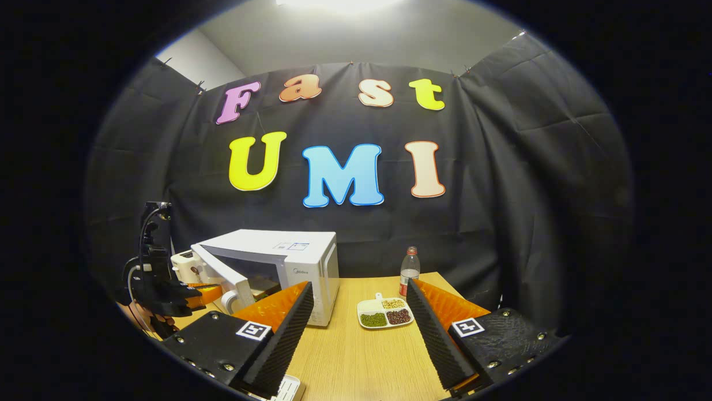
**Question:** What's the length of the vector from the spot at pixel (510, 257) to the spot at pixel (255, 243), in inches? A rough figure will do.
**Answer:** 40

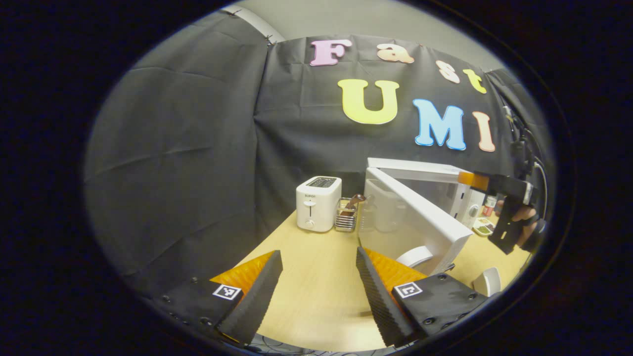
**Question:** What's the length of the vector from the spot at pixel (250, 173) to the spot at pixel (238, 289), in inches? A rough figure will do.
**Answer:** 34

